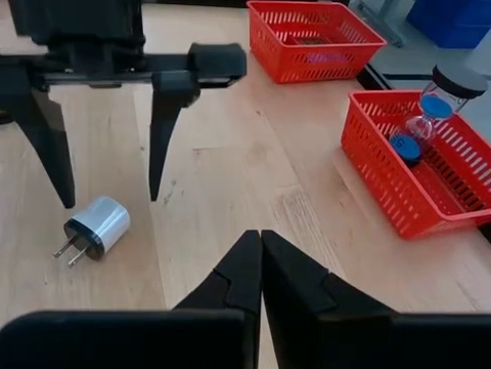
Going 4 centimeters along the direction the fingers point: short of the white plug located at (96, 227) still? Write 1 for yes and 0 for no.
1

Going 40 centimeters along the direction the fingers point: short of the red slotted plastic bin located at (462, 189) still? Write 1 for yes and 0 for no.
0

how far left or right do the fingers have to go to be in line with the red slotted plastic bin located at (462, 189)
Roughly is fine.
22 centimeters right.

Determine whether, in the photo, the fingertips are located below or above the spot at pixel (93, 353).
The fingertips appear above the spot at pixel (93, 353) in the photo.

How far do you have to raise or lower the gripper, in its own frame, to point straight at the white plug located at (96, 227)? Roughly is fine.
Shift 5 centimeters down.

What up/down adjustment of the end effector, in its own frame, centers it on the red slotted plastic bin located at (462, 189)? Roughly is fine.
Go 6 centimeters down.

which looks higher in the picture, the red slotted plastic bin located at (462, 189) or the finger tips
The red slotted plastic bin located at (462, 189) is higher in the picture.

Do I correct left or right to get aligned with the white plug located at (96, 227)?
Confirmed: left.

